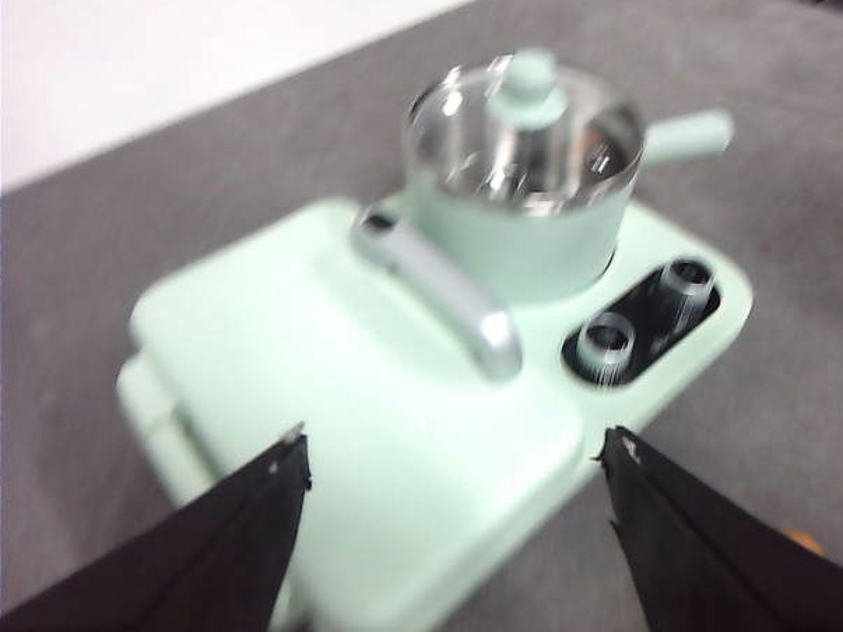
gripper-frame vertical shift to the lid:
up: 3 centimetres
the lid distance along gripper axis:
31 centimetres
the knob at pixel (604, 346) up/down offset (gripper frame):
down: 9 centimetres
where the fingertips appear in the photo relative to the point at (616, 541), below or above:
above
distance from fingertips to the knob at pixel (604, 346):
28 centimetres
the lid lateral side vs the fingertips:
right
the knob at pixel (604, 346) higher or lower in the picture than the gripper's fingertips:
higher
